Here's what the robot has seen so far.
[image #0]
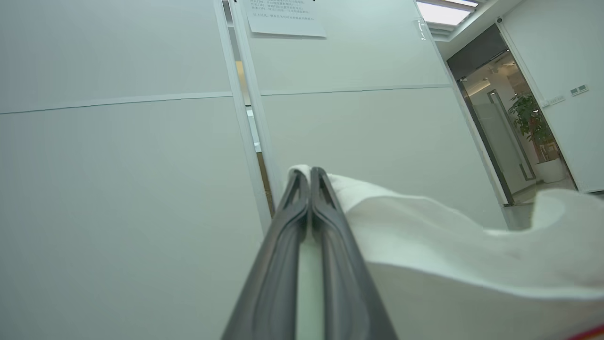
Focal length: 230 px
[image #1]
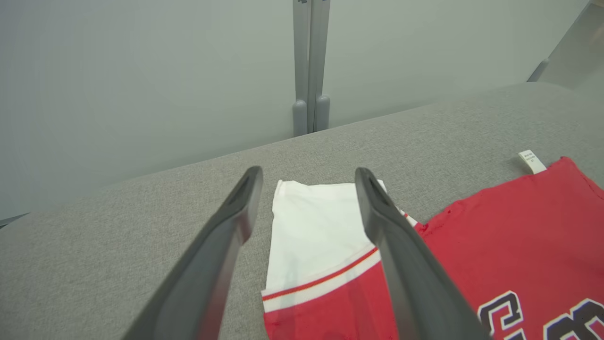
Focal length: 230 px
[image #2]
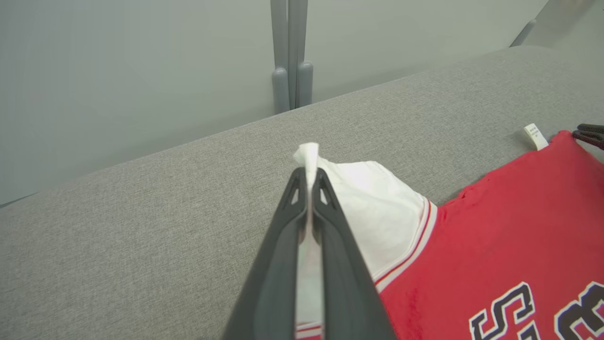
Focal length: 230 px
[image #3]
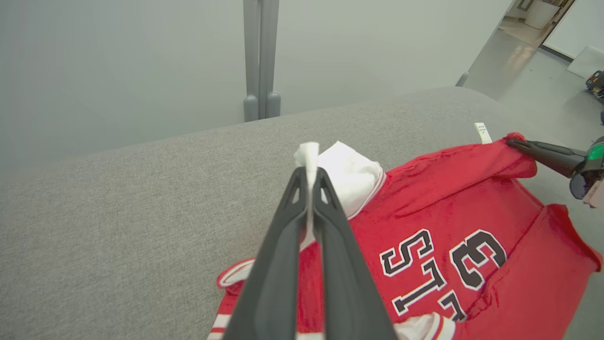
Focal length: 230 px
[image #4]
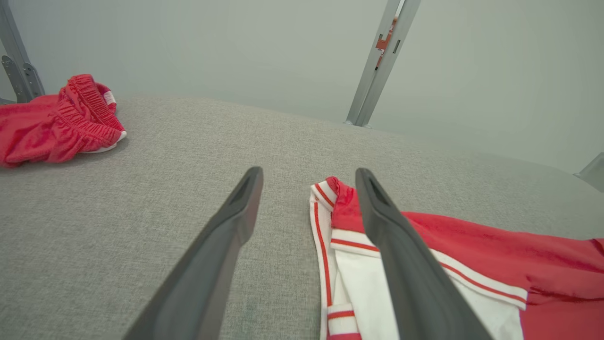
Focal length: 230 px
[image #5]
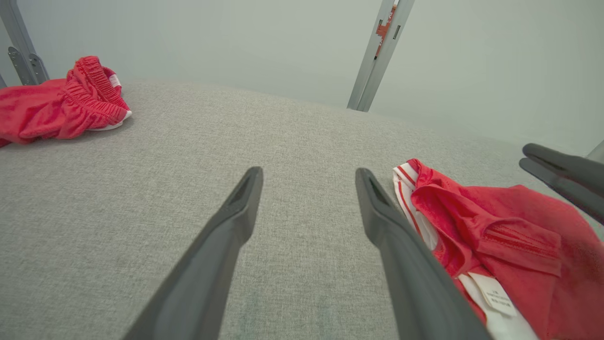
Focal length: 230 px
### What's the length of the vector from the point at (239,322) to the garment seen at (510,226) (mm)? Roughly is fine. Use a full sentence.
A straight line from the point at (239,322) to the garment seen at (510,226) would be 219 millimetres long.

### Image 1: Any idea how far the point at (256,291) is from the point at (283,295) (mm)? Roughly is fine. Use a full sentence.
Measured in 3D, the distance from the point at (256,291) to the point at (283,295) is 24 millimetres.

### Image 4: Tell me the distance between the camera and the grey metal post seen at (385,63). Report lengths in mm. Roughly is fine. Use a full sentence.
The z-distance from the camera to the grey metal post seen at (385,63) is 646 millimetres.

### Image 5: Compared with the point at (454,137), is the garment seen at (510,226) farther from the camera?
Nope

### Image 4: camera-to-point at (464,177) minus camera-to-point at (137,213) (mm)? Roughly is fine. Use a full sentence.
Compared with the point at (137,213), the point at (464,177) is farther from the lens by 155 millimetres.

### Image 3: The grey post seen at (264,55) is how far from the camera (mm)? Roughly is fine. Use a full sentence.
Judging by eye, the grey post seen at (264,55) is 568 millimetres from the camera.

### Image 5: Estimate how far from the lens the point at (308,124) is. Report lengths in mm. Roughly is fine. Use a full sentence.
The point at (308,124) lies at roughly 348 millimetres from the camera.

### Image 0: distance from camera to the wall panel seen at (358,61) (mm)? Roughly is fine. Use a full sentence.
Judging by eye, the wall panel seen at (358,61) is 942 millimetres from the camera.

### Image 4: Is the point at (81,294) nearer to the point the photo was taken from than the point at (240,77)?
Yep

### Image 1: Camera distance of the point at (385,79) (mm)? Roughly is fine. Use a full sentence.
The image puts the point at (385,79) at a depth of 655 millimetres.

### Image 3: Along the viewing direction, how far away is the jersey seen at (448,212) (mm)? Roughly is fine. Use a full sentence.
The scene depth at the jersey seen at (448,212) is 270 millimetres.

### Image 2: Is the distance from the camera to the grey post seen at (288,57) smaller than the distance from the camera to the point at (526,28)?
Yep

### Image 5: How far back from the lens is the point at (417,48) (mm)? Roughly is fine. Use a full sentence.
The scene depth at the point at (417,48) is 641 millimetres.

